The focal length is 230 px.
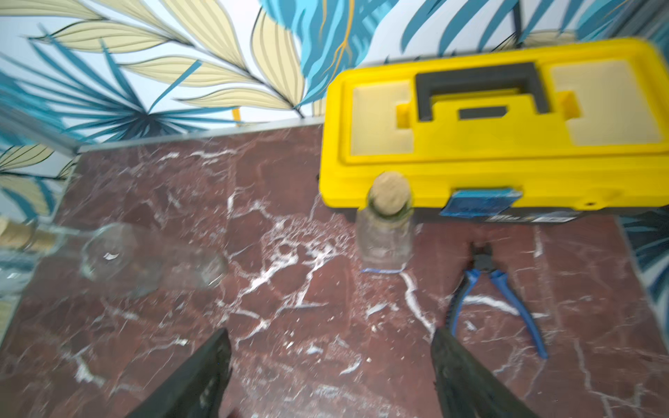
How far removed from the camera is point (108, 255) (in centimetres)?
25.6

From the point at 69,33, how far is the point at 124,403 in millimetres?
583

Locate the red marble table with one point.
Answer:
(308, 307)

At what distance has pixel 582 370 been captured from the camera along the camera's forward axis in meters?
0.30

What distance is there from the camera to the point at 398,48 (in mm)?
405

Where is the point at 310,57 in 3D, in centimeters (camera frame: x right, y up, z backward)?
(-3.2, 24.9, -42.2)

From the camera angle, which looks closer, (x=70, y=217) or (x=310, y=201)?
(x=310, y=201)

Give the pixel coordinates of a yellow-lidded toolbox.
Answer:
(615,173)

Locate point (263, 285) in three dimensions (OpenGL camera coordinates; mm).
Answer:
(-114, -132, -416)

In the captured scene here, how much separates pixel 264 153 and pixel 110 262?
1.051ft

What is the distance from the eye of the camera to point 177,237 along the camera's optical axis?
482mm

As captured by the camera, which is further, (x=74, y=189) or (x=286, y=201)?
(x=74, y=189)

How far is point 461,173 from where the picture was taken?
237 mm

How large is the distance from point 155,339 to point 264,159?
370mm

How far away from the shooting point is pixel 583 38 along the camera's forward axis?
0.38 metres

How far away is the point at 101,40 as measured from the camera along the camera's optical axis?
399mm

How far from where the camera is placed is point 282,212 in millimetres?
457

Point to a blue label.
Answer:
(383,270)

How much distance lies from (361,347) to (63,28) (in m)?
0.67

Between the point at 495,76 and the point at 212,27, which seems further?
the point at 212,27

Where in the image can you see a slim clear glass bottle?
(383, 235)
